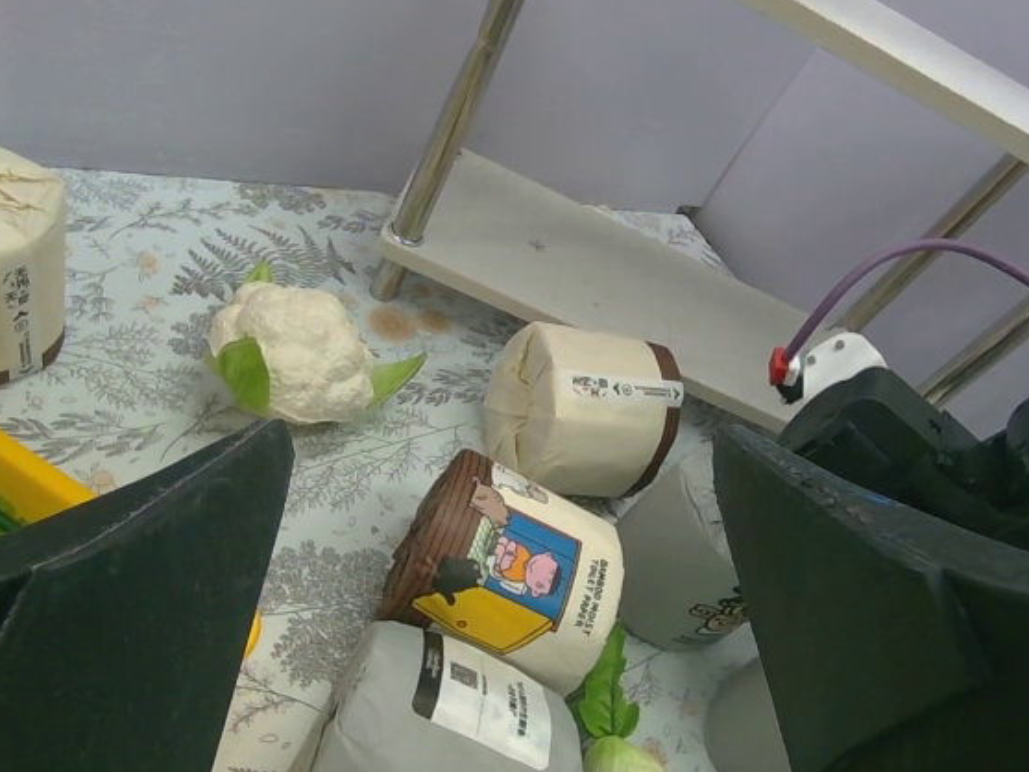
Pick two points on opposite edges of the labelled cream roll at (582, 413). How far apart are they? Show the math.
Actual size ≈ 14.5 cm
Edges: (486, 396), (677, 430)
Apparent size = √((677 - 486)² + (430 - 396)²) = 194 px
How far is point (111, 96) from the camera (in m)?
0.571
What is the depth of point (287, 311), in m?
0.454
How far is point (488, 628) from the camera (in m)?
0.367
